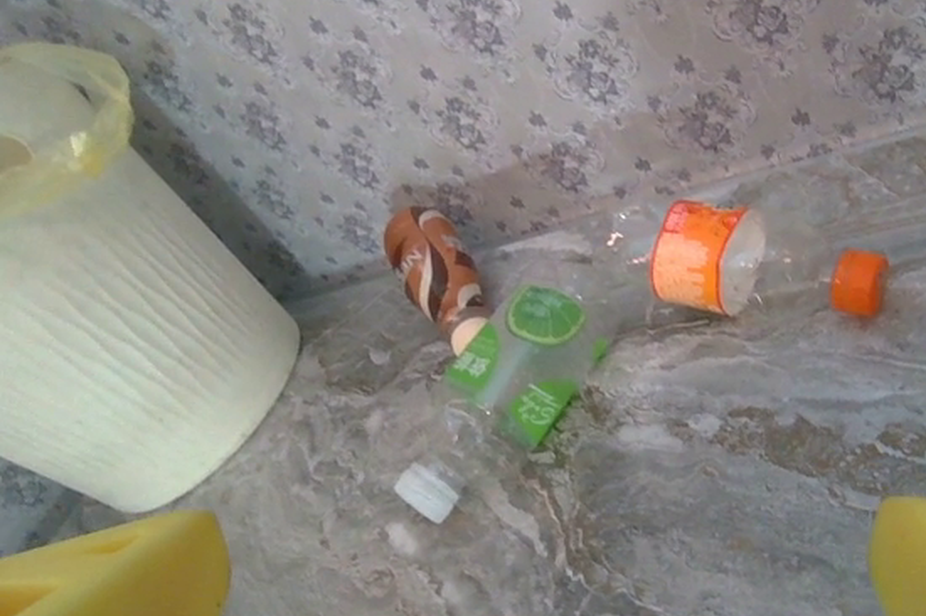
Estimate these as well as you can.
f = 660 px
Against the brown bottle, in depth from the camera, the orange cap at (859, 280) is closer.
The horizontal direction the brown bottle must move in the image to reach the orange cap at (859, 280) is right.
